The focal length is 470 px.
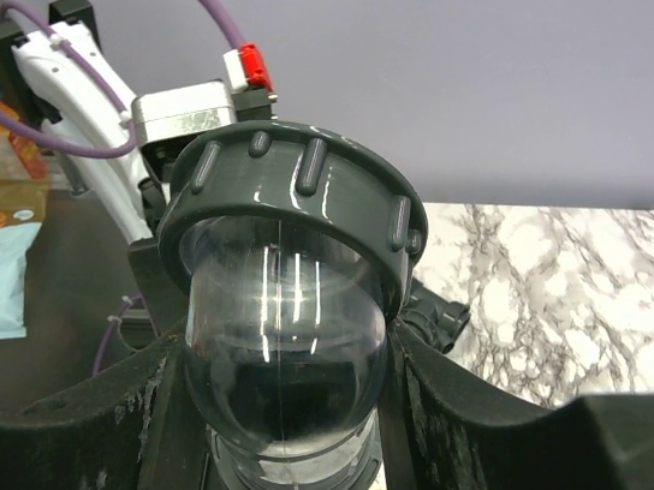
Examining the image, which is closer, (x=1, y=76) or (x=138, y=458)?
(x=138, y=458)

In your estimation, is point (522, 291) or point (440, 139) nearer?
point (522, 291)

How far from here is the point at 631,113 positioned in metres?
0.711

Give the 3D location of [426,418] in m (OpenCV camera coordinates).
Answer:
(0.015, 0.026, 0.071)

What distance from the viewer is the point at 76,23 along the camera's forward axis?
0.410 m

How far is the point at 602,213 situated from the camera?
2.643 ft

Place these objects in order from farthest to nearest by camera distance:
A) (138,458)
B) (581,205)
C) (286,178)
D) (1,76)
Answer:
(581,205) > (1,76) > (286,178) > (138,458)

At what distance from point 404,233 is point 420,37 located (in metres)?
0.596

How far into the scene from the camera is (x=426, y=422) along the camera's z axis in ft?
0.232

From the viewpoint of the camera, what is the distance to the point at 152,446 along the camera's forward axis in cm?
7.7

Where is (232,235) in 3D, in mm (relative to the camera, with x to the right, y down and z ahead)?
(-21, -2, 103)

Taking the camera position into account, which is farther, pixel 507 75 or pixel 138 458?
pixel 507 75

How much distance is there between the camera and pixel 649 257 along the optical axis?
748 millimetres

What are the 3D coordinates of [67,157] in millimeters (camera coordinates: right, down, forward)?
(-433, -146, 776)

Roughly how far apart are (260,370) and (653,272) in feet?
2.695

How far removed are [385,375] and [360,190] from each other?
0.138ft

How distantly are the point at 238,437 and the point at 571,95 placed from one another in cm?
74.2

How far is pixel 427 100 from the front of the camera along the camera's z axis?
0.697 m

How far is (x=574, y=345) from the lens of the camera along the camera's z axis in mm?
647

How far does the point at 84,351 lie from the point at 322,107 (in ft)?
1.576

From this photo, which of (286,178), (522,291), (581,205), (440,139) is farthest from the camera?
(581,205)

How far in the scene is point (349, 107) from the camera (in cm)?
70.8

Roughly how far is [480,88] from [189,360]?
2.225 ft
